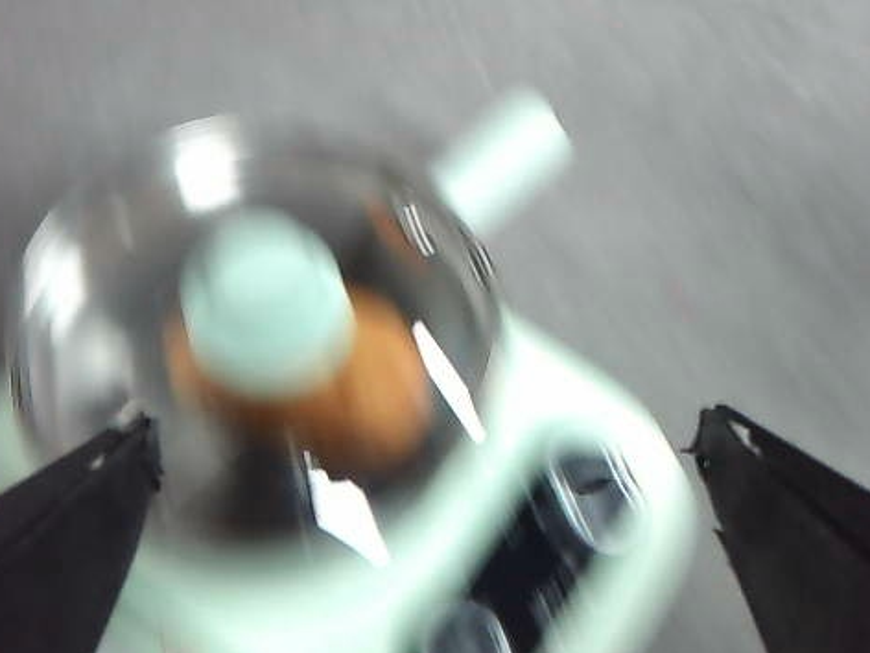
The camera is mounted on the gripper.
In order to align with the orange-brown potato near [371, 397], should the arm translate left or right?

left

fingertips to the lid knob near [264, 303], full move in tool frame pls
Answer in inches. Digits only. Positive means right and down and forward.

(-1.9, 1.1, 4.2)

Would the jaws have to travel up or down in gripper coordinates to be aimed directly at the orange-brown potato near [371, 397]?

down

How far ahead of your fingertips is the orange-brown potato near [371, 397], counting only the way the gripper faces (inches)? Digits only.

5.2

